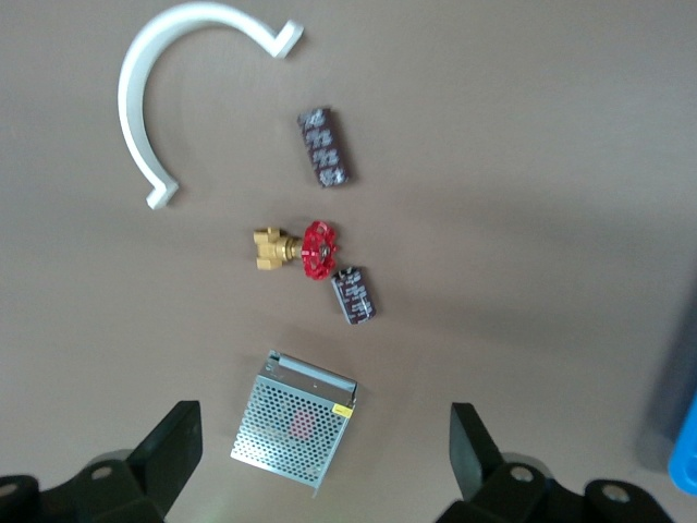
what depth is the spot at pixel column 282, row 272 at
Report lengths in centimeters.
41cm

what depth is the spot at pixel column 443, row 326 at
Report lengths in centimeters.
41cm

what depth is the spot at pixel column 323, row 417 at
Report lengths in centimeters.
42cm

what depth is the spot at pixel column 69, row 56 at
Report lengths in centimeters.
37cm

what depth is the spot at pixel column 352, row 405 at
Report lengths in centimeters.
41cm

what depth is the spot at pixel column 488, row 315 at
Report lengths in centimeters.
40cm

